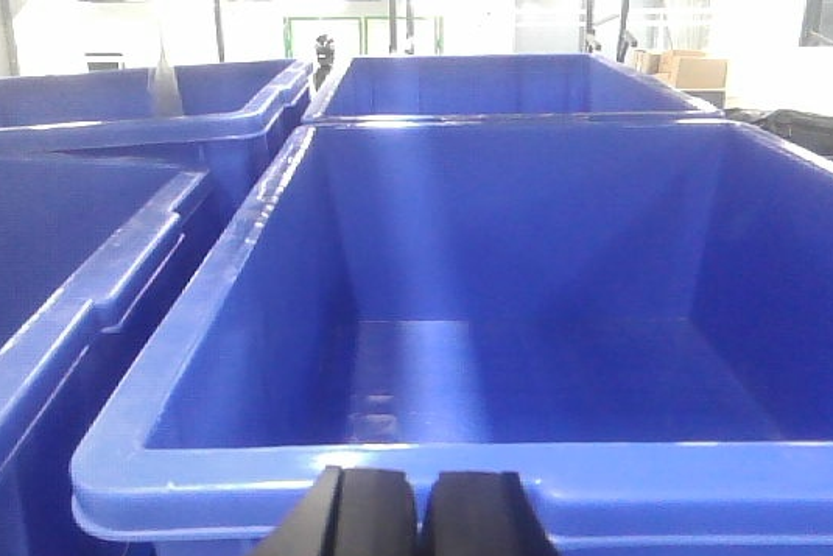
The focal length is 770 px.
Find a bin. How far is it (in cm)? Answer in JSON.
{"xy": [497, 84], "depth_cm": 101.0}
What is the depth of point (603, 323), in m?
0.658
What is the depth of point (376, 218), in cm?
62.8
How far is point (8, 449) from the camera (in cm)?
22.6
